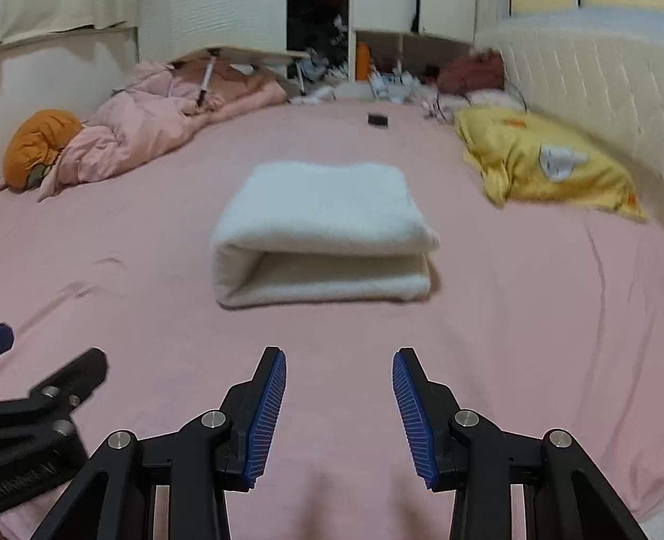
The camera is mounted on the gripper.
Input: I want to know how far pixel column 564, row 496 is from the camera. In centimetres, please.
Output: I'd say 4.3 centimetres.
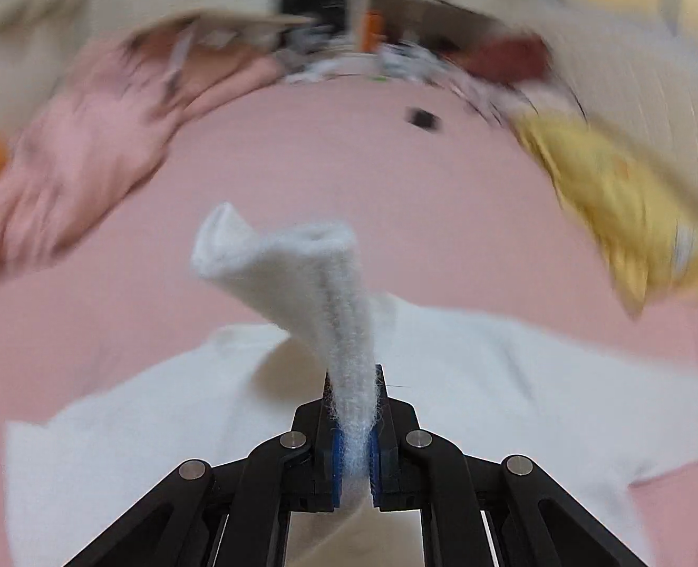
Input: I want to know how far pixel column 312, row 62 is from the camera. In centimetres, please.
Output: I'd say 106.1 centimetres.
